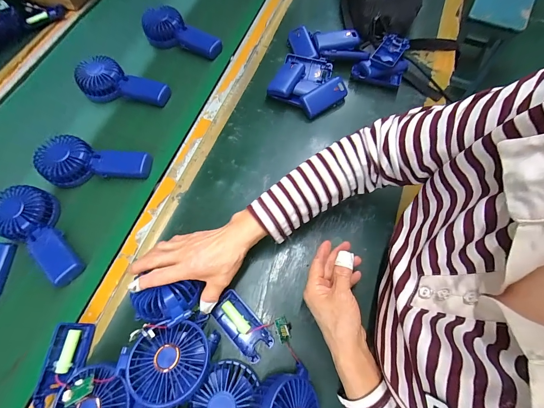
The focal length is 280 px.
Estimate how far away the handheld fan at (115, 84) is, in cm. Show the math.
Edges: (77, 65), (163, 107)
Physical span ~ 18.5 cm
Span in the image = sqrt((163 - 77)**2 + (107 - 65)**2) = 96 px
Depth = focal length * physical span / span in the image = 280 * 18.5 / 96 = 54.0 cm
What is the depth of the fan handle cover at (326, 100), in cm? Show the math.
Edges: (303, 109), (345, 85)
Physical span ~ 9.0 cm
Span in the image = sqrt((345 - 303)**2 + (109 - 85)**2) = 48 px
Depth = focal length * physical span / span in the image = 280 * 9.0 / 48 = 52.5 cm
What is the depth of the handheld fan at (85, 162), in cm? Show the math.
Edges: (34, 152), (148, 177)
Physical span ~ 19.8 cm
Span in the image = sqrt((148 - 34)**2 + (177 - 152)**2) = 117 px
Depth = focal length * physical span / span in the image = 280 * 19.8 / 117 = 47.4 cm
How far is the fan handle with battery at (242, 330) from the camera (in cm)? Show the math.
Edges: (223, 293), (271, 347)
Physical span ~ 9.9 cm
Span in the image = sqrt((271 - 223)**2 + (347 - 293)**2) = 72 px
Depth = focal length * physical span / span in the image = 280 * 9.9 / 72 = 38.5 cm
